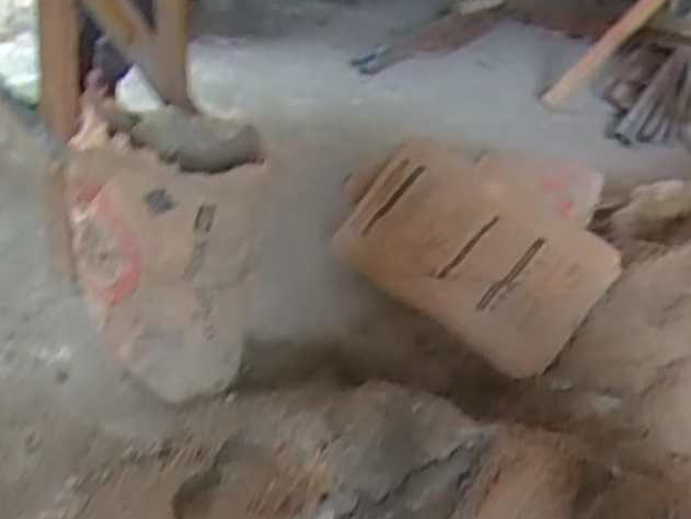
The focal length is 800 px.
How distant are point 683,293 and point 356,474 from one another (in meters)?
0.938

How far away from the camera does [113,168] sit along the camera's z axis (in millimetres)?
1270

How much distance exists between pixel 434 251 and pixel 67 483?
873 mm

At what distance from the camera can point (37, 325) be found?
1.688 meters

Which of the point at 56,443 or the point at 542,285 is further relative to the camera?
the point at 542,285

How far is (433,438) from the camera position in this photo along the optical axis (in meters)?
1.293

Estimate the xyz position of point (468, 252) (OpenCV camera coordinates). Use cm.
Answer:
(27.4, -1.6, 177.1)

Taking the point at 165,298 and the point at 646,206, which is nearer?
the point at 165,298

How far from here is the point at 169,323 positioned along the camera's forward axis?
146.5 cm

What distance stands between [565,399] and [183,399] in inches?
30.43

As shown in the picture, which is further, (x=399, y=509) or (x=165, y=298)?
(x=165, y=298)

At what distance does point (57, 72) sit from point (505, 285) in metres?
0.997

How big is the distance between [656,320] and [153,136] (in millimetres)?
1116

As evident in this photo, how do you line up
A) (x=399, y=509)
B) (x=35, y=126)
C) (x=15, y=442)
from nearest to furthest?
(x=399, y=509) → (x=15, y=442) → (x=35, y=126)

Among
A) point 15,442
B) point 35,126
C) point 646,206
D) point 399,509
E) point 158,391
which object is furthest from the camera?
point 646,206

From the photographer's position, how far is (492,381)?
5.430ft

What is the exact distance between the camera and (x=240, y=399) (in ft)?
4.833

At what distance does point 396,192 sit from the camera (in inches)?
69.10

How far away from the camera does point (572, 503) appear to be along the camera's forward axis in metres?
1.239

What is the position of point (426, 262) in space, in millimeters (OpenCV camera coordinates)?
(179, 6, 1753)

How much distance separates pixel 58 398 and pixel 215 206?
0.493 meters

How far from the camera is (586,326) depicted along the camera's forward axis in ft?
5.513

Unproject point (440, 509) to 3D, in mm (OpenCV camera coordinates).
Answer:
(150, 395, 1250)
